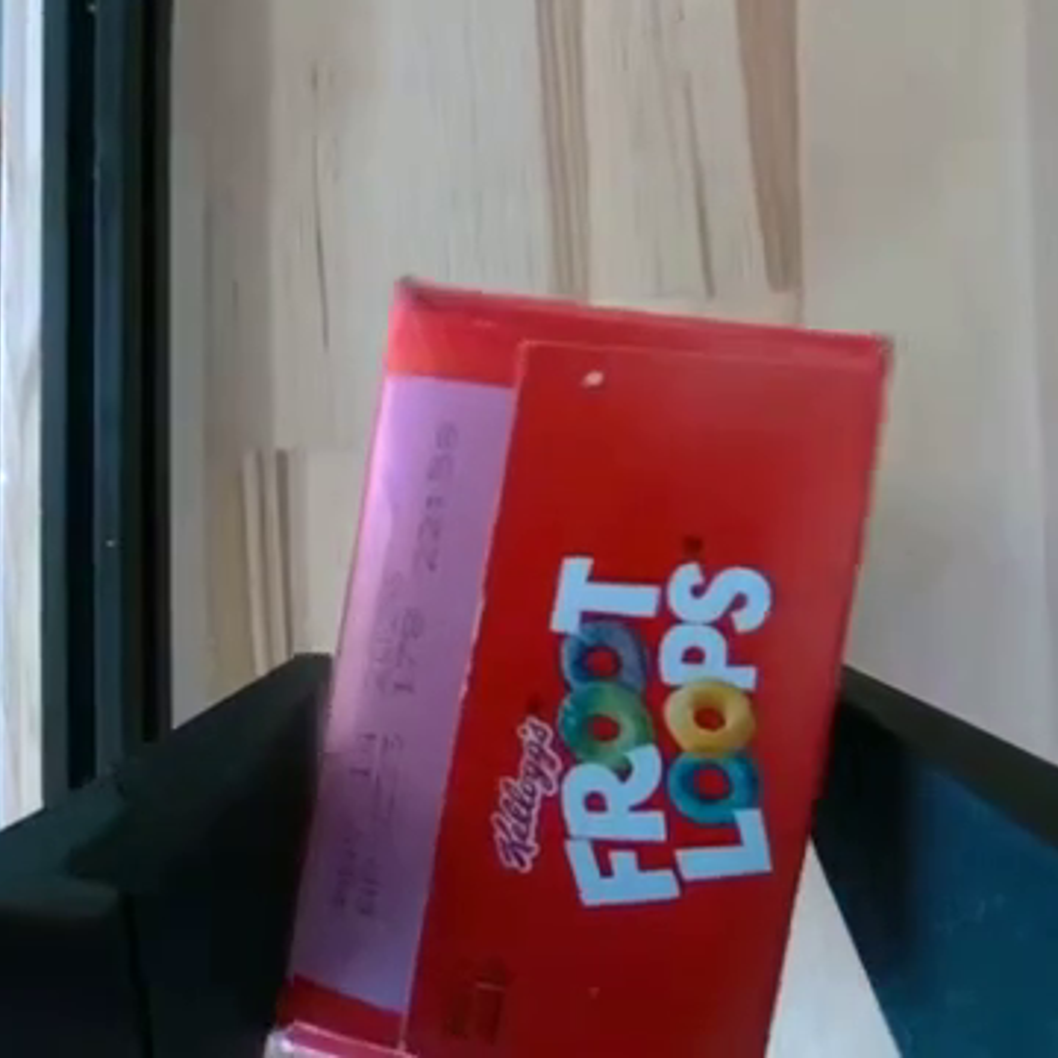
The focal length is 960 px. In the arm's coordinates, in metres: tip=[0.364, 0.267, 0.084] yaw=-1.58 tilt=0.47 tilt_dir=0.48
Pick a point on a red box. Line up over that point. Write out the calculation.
Red box: pixel (621, 471)
Where the gripper would land: (576, 703)
Gap right in the picture ~ 0.008 m
Gap up in the picture ~ 0.023 m
Picture right, in the arm's axes = (cos(yaw), sin(yaw)) = (cos(-1.58), sin(-1.58)) = (-0.009, -1.000)
Picture up, in the arm's axes = (-sin(yaw), cos(yaw)) = (1.000, -0.009)
Move = gap right * picture right + gap up * picture up = 0.008 * (-0.009, -1.000) + 0.023 * (1.000, -0.009) = (0.023, -0.008) m
Goal = tip + move = (0.364, 0.267) + (0.023, -0.008) = (0.387, 0.259) m
Distance to move = sqrt(0.023**2 + (-0.008)**2) = 0.024 m
Already lined up (within 0.02 m)? 0.024 >= 0.02, so no
